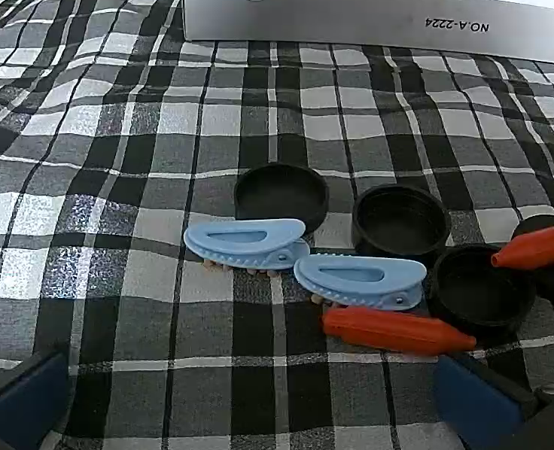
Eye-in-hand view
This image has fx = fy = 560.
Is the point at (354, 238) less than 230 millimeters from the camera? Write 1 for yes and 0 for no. 1
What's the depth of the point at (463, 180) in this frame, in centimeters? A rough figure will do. 21 centimeters from the camera.
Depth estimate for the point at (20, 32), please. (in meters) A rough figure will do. It's roughly 0.29 meters from the lens.
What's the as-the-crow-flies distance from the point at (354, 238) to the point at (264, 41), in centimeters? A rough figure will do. 15 centimeters
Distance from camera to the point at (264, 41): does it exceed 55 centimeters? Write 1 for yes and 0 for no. 0
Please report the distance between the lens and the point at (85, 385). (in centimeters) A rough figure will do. The point at (85, 385) sits about 14 centimeters away.
